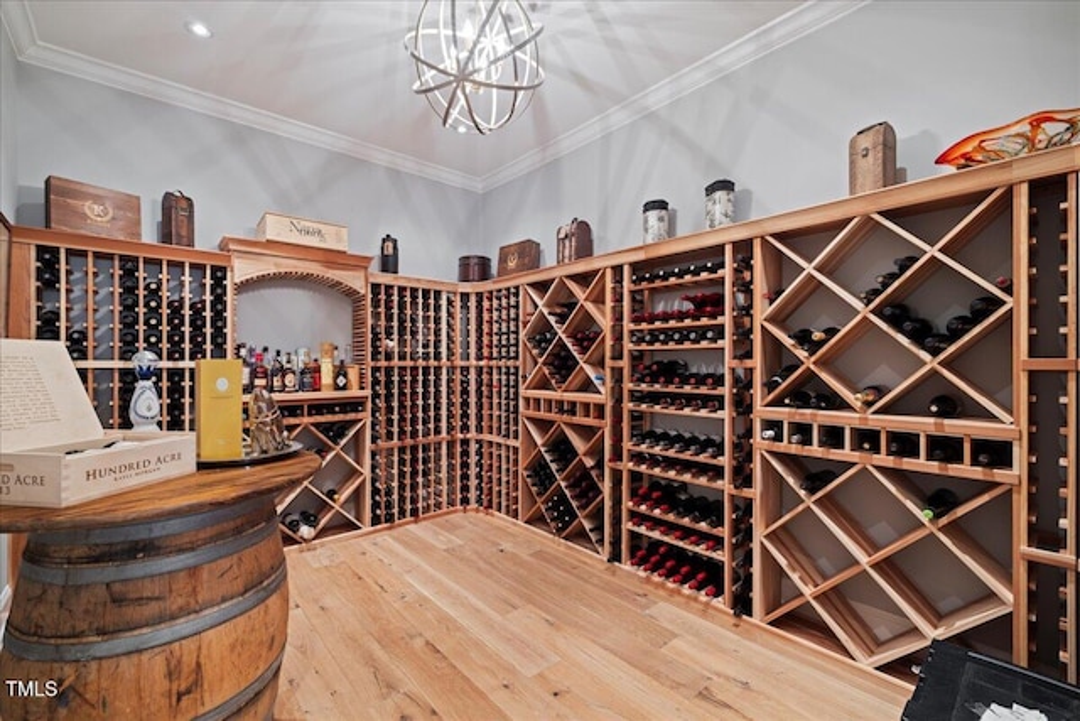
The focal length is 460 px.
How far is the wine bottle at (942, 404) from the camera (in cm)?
182.6
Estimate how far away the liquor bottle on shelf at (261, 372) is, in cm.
310.5
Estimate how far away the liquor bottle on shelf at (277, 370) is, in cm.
321.1
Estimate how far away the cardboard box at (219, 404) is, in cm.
127.0
